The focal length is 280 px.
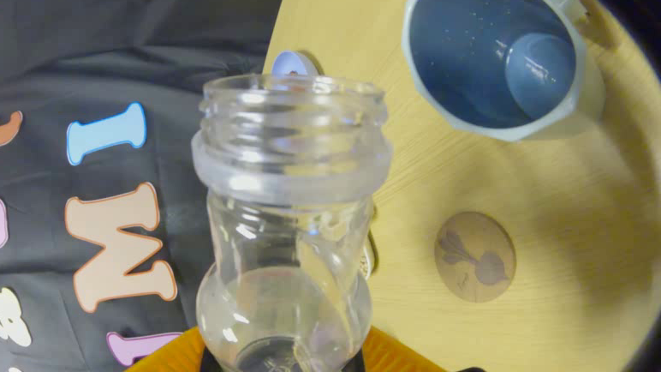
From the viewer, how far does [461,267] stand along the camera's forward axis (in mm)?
242

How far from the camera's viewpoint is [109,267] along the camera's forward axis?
20.46 inches

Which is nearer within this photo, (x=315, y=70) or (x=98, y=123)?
(x=315, y=70)

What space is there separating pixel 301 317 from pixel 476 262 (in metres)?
0.204

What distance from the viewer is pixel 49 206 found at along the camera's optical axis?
498 mm

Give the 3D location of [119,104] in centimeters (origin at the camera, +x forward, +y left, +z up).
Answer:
(66.5, 64.1, 32.1)

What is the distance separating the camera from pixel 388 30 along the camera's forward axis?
25.3 cm

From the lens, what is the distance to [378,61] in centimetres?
29.1

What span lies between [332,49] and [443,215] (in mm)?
304

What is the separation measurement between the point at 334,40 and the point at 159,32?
78.8 centimetres

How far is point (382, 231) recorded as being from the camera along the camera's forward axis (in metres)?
0.373

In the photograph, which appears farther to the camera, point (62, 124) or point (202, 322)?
point (62, 124)

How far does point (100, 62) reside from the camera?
0.660m

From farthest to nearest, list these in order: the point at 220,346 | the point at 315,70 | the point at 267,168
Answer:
1. the point at 315,70
2. the point at 220,346
3. the point at 267,168

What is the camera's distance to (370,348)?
102 mm

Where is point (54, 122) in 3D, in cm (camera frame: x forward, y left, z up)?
(57.1, 89.8, 29.0)

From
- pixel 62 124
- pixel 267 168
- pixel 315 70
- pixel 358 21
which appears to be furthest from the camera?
pixel 62 124

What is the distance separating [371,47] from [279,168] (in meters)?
0.302

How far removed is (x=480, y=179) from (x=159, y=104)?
33.45 inches

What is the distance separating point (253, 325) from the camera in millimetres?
80

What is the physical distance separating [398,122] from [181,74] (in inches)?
31.52

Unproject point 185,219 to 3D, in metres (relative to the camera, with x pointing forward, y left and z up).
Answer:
(0.633, 0.362, -0.091)
